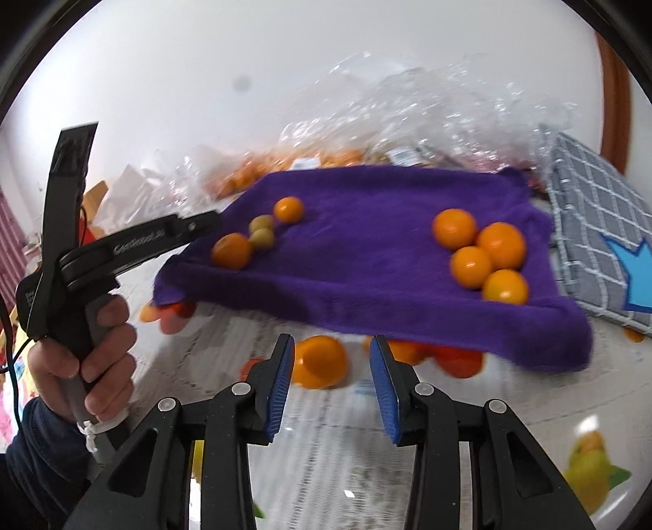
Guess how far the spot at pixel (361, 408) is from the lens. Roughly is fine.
Approximately 0.13 m.
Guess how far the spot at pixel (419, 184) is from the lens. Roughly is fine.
Approximately 0.28 m.
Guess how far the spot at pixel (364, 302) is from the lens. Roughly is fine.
Approximately 0.15 m.
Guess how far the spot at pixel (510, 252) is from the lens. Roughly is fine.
Approximately 0.15 m.
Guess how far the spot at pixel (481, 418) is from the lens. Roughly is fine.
Approximately 0.07 m.
